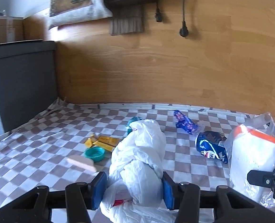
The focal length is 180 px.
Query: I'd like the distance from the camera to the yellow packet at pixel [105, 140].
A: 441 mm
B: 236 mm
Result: A
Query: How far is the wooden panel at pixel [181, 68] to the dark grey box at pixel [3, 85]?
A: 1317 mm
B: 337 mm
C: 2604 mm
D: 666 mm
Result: D
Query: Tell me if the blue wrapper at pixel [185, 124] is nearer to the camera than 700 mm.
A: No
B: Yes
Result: B
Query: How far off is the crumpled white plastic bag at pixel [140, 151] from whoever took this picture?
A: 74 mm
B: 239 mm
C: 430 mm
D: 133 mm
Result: D
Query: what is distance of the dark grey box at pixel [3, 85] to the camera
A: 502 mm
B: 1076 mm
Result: A
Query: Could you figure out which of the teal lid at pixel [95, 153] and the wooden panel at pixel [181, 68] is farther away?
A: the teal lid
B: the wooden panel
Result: B
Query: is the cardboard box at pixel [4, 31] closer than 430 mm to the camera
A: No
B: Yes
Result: A
